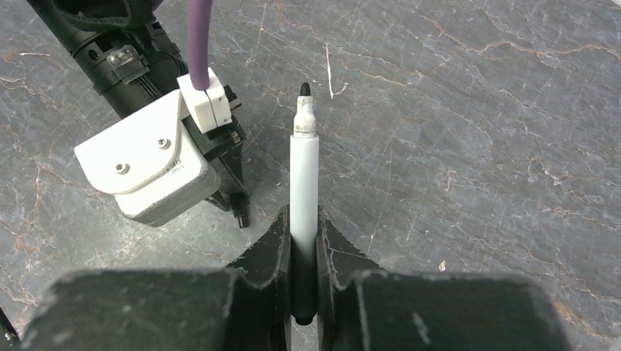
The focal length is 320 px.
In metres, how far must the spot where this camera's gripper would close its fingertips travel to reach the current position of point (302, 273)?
0.06

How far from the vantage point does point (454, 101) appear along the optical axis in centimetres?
33.8

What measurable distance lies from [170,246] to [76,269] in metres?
0.09

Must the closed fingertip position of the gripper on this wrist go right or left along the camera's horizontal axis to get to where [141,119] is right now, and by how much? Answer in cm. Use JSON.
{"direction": "left", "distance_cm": 7.1}

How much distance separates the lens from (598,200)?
1.026ft

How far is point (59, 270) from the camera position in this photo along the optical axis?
294 mm

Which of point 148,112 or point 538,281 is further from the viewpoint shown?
point 538,281

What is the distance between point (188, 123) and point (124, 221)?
0.706ft

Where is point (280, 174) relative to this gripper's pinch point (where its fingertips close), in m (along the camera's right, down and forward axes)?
(-0.027, -0.019, 0.168)

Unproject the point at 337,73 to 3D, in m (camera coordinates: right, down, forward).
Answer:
(0.032, -0.113, 0.345)

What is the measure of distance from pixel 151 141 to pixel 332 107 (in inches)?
8.98

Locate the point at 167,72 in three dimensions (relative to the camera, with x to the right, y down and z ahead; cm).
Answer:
(-9.0, -6.6, 19.9)

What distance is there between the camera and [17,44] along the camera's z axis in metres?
0.35

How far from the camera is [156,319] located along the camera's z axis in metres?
0.03

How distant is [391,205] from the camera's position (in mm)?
310

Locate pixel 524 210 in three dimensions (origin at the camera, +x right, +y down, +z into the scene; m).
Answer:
(0.213, 0.033, 0.310)

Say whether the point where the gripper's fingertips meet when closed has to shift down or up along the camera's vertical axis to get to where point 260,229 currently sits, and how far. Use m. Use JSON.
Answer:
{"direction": "down", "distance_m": 0.035}

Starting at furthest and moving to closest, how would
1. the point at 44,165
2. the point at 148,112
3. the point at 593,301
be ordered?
the point at 44,165 → the point at 593,301 → the point at 148,112

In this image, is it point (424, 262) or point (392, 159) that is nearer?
point (424, 262)

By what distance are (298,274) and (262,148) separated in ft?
0.85

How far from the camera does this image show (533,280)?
294mm

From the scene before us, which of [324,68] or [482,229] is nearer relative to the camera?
[482,229]

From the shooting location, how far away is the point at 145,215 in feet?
0.44

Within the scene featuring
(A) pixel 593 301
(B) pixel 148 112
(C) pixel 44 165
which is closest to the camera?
(B) pixel 148 112

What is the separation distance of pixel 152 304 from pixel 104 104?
14.75 inches

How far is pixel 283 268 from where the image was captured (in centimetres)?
7.9
